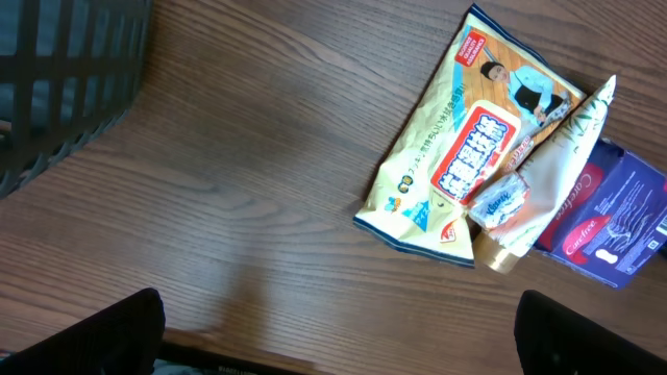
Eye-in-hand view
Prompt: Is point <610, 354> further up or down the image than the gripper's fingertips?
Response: Down.

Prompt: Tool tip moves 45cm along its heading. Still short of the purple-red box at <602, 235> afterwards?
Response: No.

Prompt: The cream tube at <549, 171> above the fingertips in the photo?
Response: Yes.

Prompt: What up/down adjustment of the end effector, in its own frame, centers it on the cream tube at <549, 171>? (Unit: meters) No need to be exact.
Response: Down 0.06m.

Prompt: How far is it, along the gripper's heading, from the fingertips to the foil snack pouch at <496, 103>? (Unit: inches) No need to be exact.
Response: 10in.

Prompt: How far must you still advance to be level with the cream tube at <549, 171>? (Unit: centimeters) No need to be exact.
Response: 24cm.

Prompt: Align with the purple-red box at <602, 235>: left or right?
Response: Right.

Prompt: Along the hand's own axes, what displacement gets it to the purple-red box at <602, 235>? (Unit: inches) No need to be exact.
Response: Right 11in, down 5in, forward 9in.

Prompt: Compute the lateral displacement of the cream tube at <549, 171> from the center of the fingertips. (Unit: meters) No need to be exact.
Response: Right 0.21m.

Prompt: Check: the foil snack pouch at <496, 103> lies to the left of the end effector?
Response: No.

